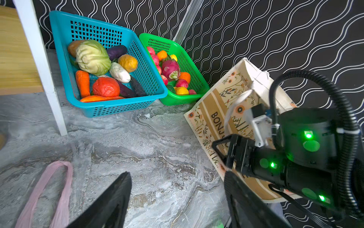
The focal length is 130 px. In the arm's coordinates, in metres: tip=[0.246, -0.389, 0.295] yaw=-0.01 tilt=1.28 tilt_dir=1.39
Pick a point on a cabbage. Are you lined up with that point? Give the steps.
Cabbage: pixel (92, 57)
Spot straight below the gripper: (113, 220)
Gap right in the image ~ -0.180 m
Gap up in the image ~ 0.325 m
Image right, in the arm's axes = (cos(yaw), sin(yaw)) = (cos(-0.01), sin(-0.01)) = (1.000, -0.010)
Image up, in the arm's axes = (-sin(yaw), cos(yaw)) = (0.010, 1.000)
Move = gap right * image right + gap up * image up = -0.180 * (1.000, -0.010) + 0.325 * (0.010, 1.000) = (-0.177, 0.327) m
Goal = tip + move = (0.246, -0.389) + (-0.177, 0.327) = (0.069, -0.062) m
Distance to move = sqrt((-0.177)**2 + 0.327**2) = 0.372 m
Lined up (within 0.02 m)? 0.372 >= 0.02, so no
